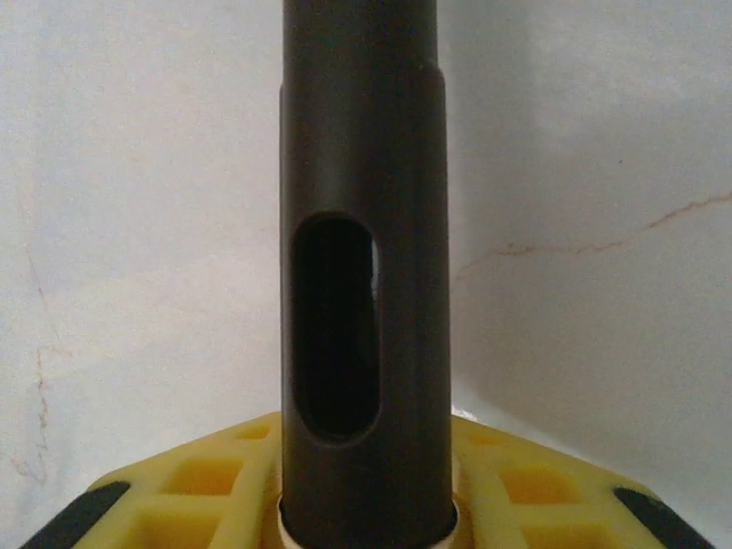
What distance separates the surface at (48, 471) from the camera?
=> Approximately 9.1 inches
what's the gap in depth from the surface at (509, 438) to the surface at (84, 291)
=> Approximately 3.9 inches
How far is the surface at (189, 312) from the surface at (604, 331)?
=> Approximately 4.7 inches
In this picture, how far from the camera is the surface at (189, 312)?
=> Approximately 5.8 inches
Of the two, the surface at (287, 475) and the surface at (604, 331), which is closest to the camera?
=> The surface at (287, 475)
